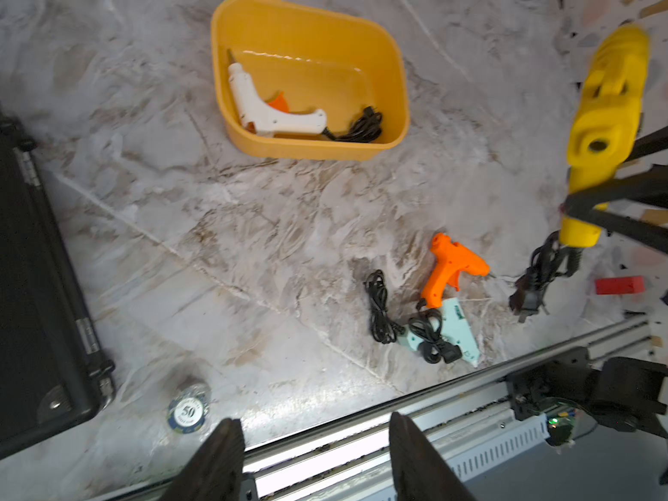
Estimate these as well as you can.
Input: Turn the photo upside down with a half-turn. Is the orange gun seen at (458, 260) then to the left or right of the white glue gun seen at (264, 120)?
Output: left
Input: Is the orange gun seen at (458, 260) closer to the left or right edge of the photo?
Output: right
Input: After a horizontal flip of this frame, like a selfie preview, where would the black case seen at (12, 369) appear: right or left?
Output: right
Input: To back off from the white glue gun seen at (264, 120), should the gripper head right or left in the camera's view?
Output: right
